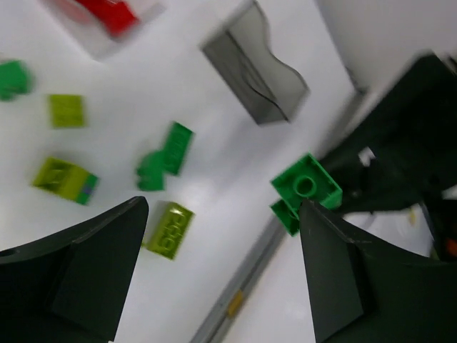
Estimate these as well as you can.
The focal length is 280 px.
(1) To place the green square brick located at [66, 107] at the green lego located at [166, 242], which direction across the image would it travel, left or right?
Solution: right
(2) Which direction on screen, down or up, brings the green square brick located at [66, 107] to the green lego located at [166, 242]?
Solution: down
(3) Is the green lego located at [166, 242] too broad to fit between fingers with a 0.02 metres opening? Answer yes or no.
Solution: yes
